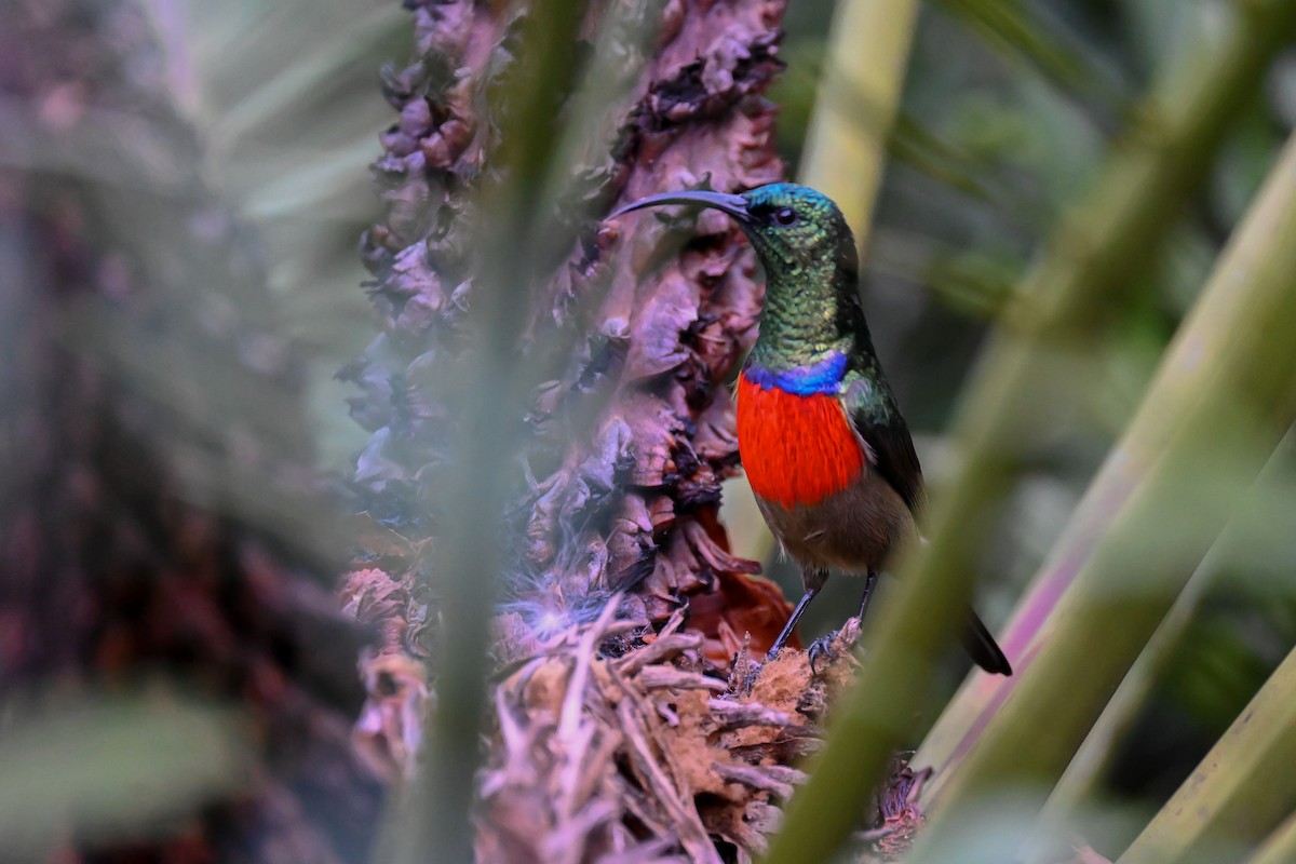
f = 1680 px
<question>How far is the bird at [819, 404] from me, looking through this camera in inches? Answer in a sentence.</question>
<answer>From where the picture was taken, the bird at [819, 404] is about 13.0in away.</answer>
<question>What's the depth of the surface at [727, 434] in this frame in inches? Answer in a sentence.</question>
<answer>The distance between the lens and the surface at [727, 434] is 12.7in.</answer>
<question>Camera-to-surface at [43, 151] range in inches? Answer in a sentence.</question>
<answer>The surface at [43, 151] appears at a camera distance of 8.0in.</answer>
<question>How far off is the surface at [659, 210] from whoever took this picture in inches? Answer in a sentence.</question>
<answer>Looking through the camera, the surface at [659, 210] is about 11.9in away.</answer>
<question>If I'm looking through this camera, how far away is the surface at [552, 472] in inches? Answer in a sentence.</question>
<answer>Relative to the camera, the surface at [552, 472] sits at a depth of 11.8in.</answer>
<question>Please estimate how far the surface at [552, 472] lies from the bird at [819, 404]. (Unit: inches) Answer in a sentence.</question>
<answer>distance from the surface at [552, 472] to the bird at [819, 404] is roughly 2.4in</answer>
